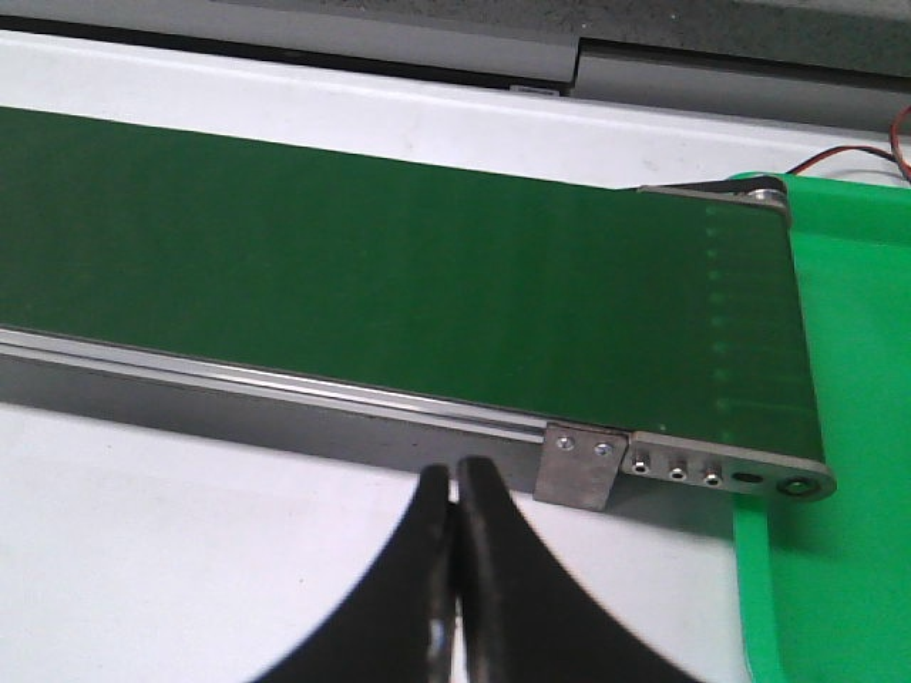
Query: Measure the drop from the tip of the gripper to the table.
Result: 0.209 m
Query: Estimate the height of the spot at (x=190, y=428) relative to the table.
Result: 0.000 m
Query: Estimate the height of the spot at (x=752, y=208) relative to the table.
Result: 0.068 m
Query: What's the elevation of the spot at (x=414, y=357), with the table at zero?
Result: 0.069 m
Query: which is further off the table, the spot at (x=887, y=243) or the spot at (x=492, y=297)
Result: The spot at (x=492, y=297)
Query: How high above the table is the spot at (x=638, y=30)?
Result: 0.064 m
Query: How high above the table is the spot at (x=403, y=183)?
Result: 0.069 m
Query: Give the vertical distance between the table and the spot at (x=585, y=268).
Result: 0.068 m
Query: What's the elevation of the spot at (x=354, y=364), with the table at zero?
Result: 0.069 m
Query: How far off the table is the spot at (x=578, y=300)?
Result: 0.068 m
